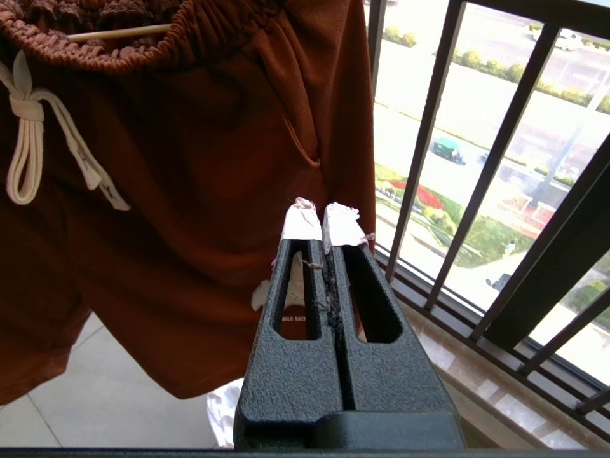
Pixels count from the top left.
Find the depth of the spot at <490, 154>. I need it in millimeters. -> Approximately 703 millimeters
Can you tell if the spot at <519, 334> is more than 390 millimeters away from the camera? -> Yes
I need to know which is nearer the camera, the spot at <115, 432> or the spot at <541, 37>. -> The spot at <541, 37>
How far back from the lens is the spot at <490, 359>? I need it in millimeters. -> Approximately 982 millimeters
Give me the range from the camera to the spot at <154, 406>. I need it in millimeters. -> Approximately 1157 millimeters
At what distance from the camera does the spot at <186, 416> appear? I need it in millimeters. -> Approximately 1144 millimeters
